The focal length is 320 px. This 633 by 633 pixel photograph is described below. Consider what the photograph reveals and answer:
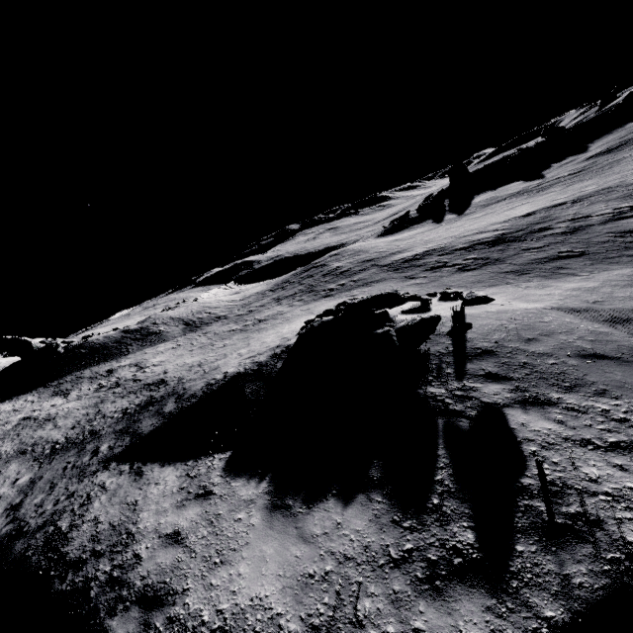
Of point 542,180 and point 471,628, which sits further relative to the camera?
point 542,180

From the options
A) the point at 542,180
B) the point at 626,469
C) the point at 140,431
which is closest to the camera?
the point at 626,469

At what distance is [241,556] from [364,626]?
2.56 m

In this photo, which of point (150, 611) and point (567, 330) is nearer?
point (150, 611)

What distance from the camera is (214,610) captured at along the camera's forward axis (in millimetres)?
5059

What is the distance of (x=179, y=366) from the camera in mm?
20500

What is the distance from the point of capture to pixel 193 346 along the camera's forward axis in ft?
80.6

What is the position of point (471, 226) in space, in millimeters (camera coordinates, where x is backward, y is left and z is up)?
(-25547, -12494, 7305)

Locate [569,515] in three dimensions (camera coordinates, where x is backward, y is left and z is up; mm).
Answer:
(-4488, -3584, -2826)

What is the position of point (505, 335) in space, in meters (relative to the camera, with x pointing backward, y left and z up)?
(-9.38, -5.61, -0.57)

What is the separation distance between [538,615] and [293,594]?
3.28 metres

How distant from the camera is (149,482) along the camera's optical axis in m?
8.88

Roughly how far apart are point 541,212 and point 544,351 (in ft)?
57.3

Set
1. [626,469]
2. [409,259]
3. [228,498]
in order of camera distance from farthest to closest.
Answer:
[409,259], [228,498], [626,469]

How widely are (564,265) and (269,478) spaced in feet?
45.3

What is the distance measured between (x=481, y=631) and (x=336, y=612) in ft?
6.11

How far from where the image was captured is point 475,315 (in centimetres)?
1084

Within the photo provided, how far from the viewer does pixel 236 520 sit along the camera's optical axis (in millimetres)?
6547

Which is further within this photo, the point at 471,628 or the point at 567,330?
the point at 567,330

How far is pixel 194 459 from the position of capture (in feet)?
30.2

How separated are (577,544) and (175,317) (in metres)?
37.1

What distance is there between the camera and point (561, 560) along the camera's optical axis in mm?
4062

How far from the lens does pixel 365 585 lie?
15.2ft
